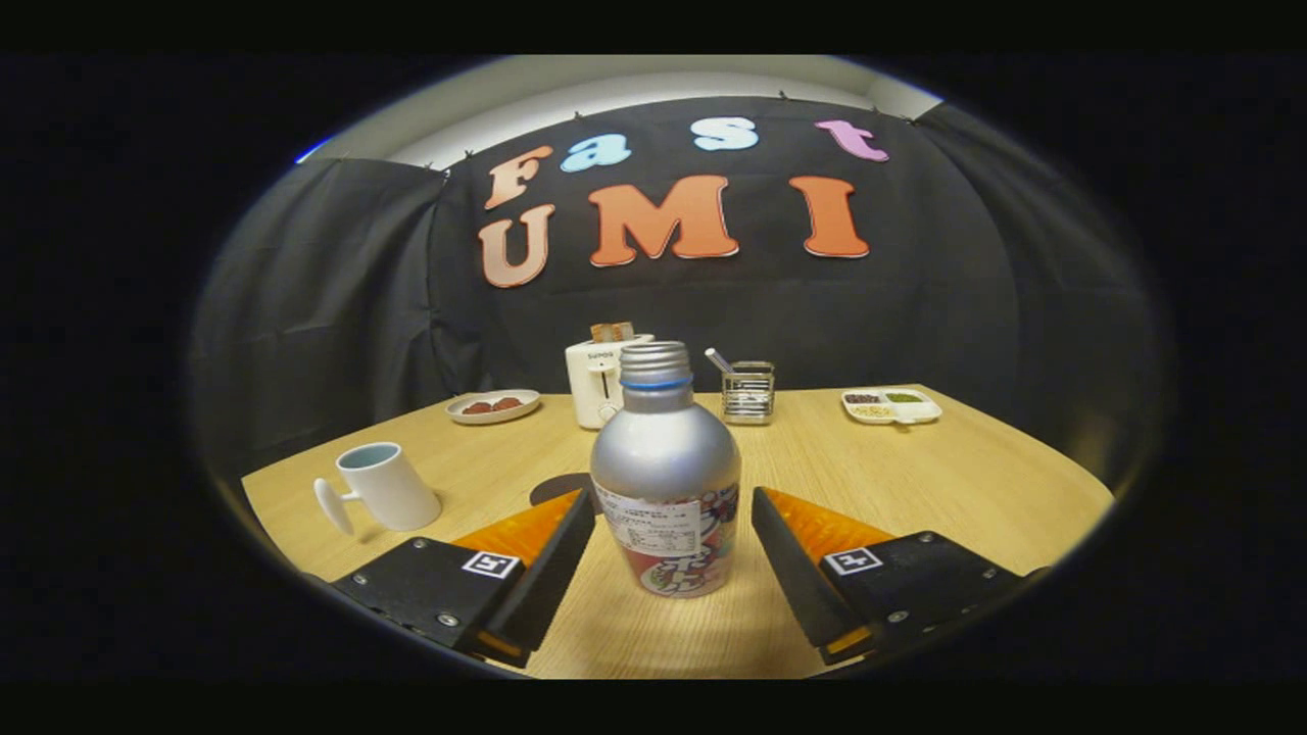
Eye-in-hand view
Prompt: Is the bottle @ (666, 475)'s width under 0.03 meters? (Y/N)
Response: N

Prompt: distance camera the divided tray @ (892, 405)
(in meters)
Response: Looks like 0.469 meters.

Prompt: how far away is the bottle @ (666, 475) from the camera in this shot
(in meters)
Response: About 0.139 meters from the camera.

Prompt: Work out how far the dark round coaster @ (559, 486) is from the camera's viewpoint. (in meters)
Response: Its depth is about 0.361 meters.

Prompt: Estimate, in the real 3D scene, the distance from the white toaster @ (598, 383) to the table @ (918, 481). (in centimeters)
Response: They're about 48.2 centimeters apart.

